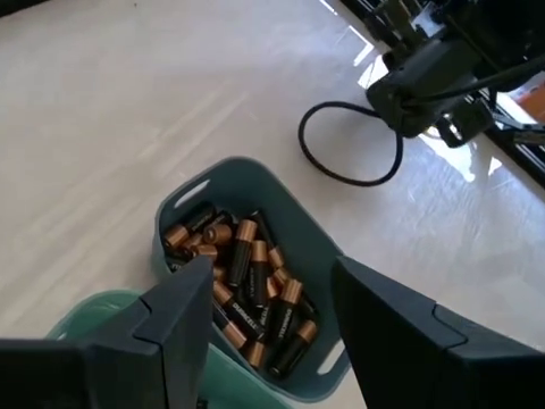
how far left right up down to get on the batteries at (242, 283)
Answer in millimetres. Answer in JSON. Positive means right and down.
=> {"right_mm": -1, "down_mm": 83}
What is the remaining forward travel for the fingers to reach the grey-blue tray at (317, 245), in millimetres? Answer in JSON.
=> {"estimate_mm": 147}
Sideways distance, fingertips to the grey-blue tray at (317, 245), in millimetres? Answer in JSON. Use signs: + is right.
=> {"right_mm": 54}
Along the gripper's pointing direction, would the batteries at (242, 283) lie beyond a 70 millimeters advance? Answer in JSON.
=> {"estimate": true}
